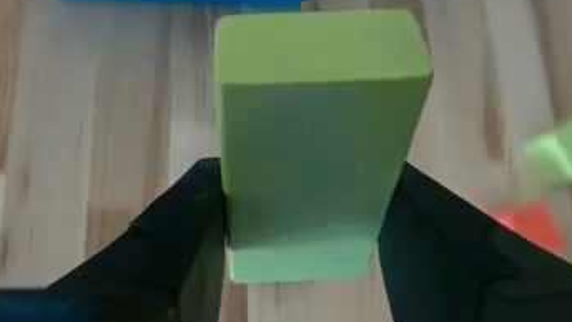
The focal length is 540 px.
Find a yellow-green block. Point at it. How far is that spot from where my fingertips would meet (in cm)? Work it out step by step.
Where the fingertips would meet: pixel (301, 187), depth ~ 11.0 cm
Yellow-green block: pixel (323, 73), depth ~ 7.4 cm
Forward = object depth - fingertip depth = 7.4 - 11.0 = -3.6 cm
Right of the fingertips ~ 0.0 cm
Down from the fingertips ~ -2.2 cm
Straight-line distance = sqrt(forward**2 + right**2 + down**2) = sqrt((-3.6)**2 + 0.0**2 + (-2.2)**2) = 4.2 cm
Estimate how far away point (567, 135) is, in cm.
33.8
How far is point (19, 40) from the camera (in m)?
0.315
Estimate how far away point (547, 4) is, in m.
0.404
